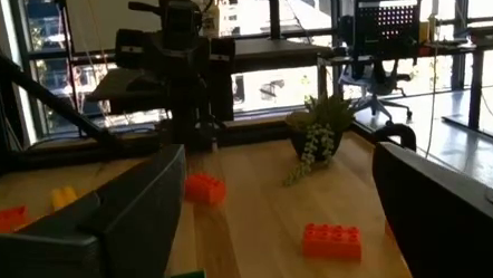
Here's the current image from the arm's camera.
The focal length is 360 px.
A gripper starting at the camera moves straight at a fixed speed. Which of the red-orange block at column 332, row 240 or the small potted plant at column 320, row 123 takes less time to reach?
The red-orange block
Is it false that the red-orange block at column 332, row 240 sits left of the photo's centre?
Yes
